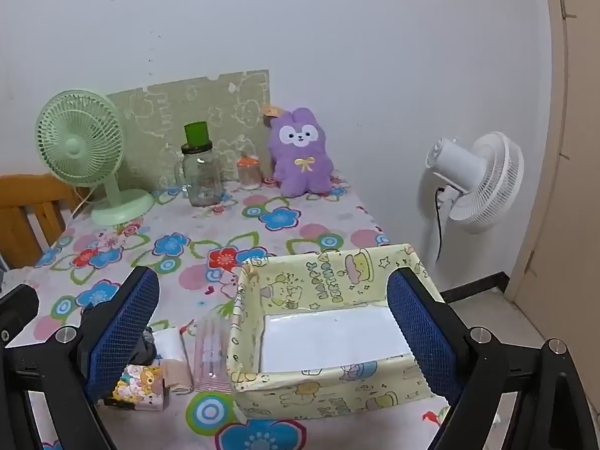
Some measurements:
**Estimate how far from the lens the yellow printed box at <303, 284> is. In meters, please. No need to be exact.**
I'd say 0.34 m.

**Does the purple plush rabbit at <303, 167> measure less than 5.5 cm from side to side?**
no

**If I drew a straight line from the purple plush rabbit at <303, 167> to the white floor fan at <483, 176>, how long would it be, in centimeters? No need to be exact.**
Somewhere around 47 cm.

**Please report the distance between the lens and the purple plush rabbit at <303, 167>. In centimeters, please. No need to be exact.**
About 68 cm.

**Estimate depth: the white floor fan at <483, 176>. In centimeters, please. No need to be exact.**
Roughly 65 cm.

